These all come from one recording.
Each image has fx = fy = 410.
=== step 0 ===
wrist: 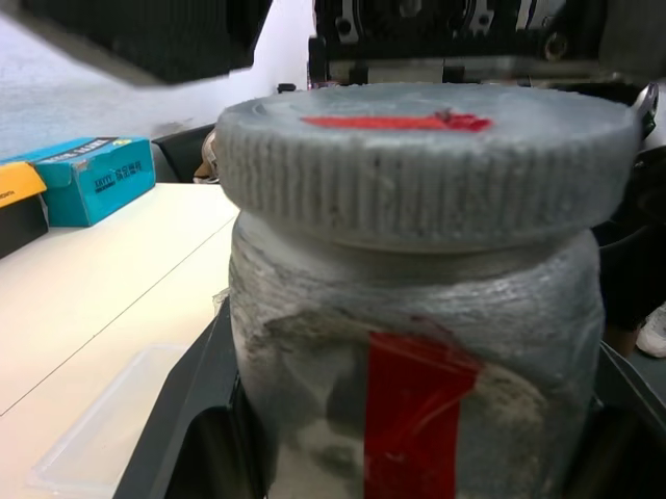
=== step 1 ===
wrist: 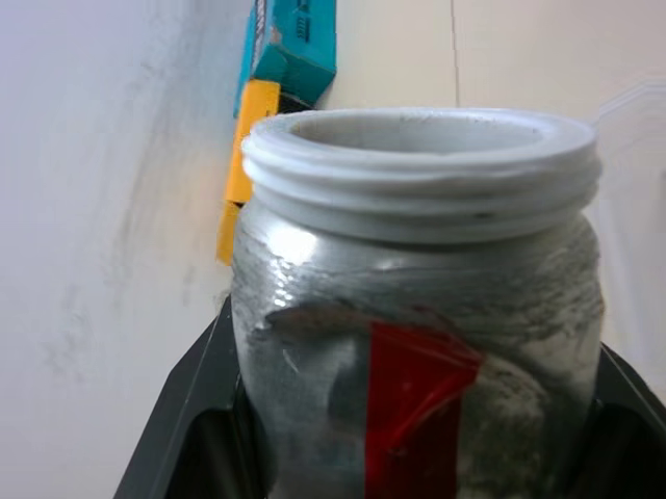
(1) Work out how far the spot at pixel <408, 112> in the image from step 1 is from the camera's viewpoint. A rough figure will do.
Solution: Roughly 77 mm
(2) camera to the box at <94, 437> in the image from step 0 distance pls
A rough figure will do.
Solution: Roughly 273 mm
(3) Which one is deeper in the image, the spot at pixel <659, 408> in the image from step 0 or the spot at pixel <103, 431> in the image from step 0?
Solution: The spot at pixel <103, 431> in the image from step 0
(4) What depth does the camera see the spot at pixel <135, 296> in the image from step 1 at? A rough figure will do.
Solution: Roughly 597 mm
